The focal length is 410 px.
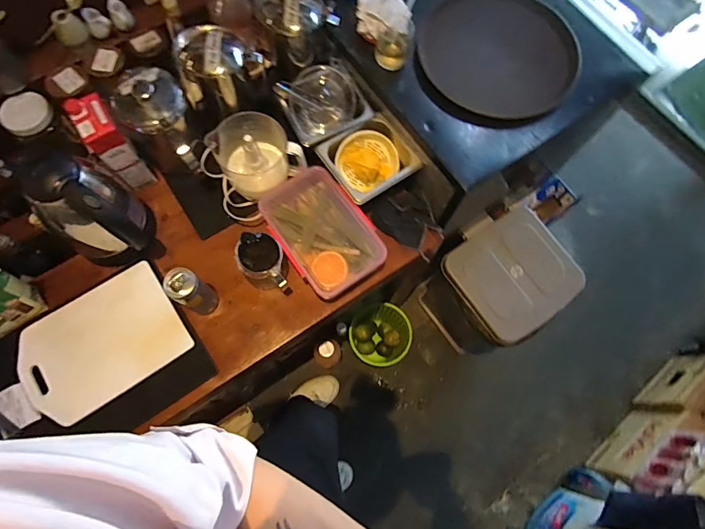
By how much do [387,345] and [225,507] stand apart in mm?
1151

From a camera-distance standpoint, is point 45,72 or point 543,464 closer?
point 45,72

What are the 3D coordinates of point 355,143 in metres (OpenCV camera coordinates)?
(0.007, -0.265, 0.900)

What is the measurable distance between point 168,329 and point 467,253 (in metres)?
0.800

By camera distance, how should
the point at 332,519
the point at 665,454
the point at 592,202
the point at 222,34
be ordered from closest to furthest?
the point at 332,519, the point at 222,34, the point at 665,454, the point at 592,202

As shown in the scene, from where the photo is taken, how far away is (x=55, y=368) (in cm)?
78.4

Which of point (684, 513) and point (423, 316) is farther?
point (423, 316)

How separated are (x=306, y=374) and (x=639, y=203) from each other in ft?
4.750

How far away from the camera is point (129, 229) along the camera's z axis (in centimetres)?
77.5

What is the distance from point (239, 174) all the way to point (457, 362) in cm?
100.5

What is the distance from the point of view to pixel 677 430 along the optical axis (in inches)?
48.00

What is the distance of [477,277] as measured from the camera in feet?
3.849

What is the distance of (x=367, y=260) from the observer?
82.1cm

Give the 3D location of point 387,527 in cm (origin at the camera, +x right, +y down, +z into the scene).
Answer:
(11.6, 86.7, 135.7)

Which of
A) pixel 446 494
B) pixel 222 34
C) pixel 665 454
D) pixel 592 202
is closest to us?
pixel 222 34

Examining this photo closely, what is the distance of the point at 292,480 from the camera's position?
360 mm

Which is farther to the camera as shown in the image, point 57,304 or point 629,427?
point 629,427

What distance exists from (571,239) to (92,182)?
1680 mm

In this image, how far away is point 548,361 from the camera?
1.478 meters

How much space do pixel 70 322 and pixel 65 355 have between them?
0.207 feet

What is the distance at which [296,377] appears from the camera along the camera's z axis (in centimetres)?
146.4

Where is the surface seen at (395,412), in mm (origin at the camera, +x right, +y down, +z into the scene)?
(153, 523, 1450)

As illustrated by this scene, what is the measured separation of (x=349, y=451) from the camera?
1449 millimetres
